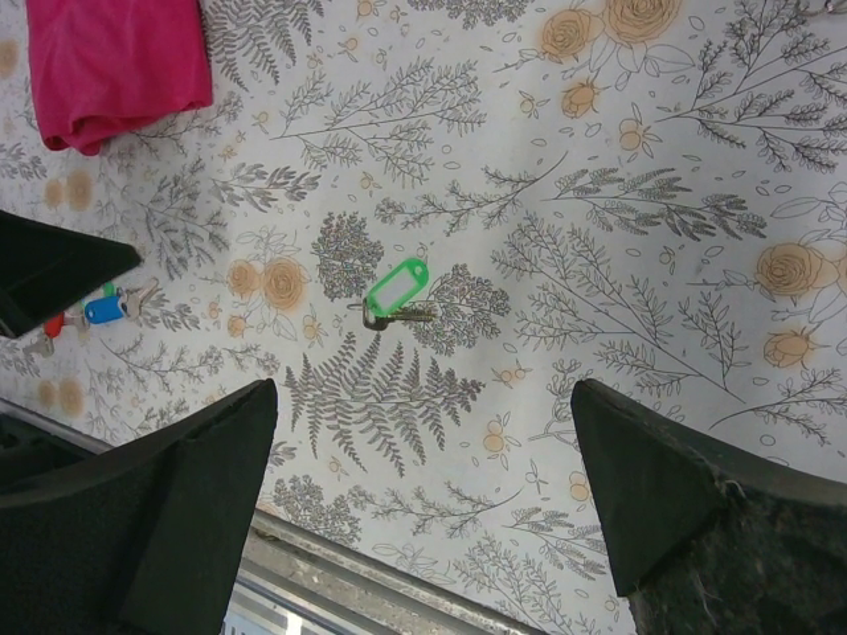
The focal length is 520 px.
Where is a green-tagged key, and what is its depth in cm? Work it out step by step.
Pixel: (406, 278)
Endpoints: (370, 310), (425, 264)
Apparent span = sqrt((425 - 370)**2 + (310 - 264)**2) = 72 px
Real span ~ 5.1 cm
Distance from the camera = focal length * real span / apparent span = 520 * 5.1 / 72 = 36.8 cm
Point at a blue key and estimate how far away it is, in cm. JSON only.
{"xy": [103, 310], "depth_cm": 47.4}
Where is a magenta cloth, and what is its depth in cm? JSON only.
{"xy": [115, 65], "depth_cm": 41.7}
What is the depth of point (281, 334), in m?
0.393
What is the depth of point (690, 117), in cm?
27.1
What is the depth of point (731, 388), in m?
0.269
